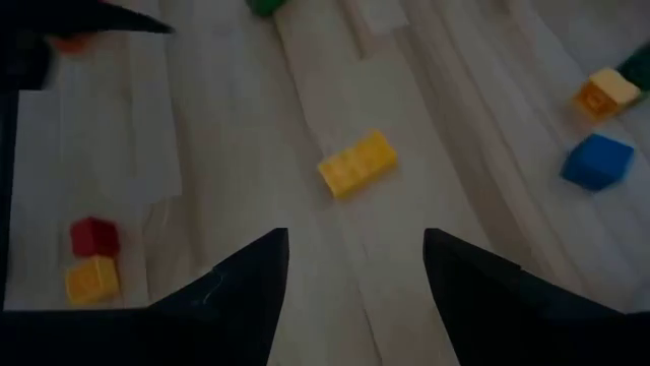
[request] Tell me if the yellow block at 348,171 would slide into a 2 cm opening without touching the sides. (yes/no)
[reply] No
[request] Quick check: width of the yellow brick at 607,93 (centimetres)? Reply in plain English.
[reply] A grasp on the yellow brick at 607,93 requires a jaw opening of about 3.3 cm.
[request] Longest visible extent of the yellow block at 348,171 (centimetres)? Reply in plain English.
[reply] The overall length of the yellow block at 348,171 works out to 6.2 cm.
